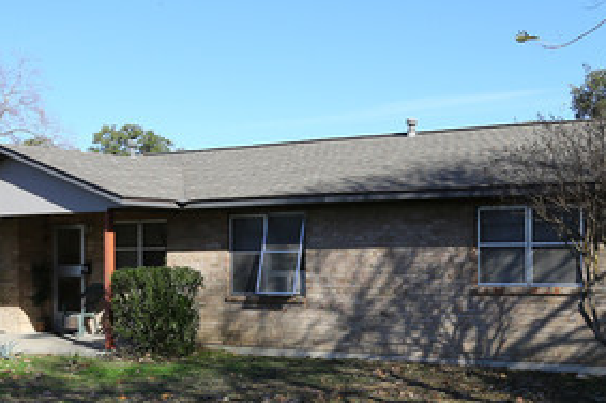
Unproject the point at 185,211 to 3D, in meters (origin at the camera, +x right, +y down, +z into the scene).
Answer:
(-2.26, 0.21, 18.62)

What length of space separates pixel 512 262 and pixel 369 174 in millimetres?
3576

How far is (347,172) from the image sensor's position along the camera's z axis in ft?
57.5

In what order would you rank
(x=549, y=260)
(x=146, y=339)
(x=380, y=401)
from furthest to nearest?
(x=146, y=339) > (x=549, y=260) > (x=380, y=401)

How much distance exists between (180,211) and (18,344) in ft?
13.6

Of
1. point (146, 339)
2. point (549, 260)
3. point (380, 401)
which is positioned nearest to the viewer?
point (380, 401)

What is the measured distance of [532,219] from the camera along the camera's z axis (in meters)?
14.2

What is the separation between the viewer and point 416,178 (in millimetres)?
15781

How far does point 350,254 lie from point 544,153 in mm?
4164

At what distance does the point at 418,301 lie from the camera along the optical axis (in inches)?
609

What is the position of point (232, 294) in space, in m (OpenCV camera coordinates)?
(-1.31, 1.80, 17.83)

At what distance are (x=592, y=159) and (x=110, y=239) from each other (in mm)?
9529

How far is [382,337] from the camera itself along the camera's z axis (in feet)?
52.0

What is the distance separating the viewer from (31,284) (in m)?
21.5

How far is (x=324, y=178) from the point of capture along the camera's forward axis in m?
17.3

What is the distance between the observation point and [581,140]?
13.4 m

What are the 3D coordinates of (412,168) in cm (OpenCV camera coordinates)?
(202, -61, 1679)

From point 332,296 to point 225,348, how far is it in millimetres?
2607

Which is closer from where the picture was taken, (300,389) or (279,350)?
(300,389)

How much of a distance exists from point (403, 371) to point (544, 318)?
241 centimetres

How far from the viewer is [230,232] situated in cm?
1800

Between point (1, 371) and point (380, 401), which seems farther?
point (1, 371)
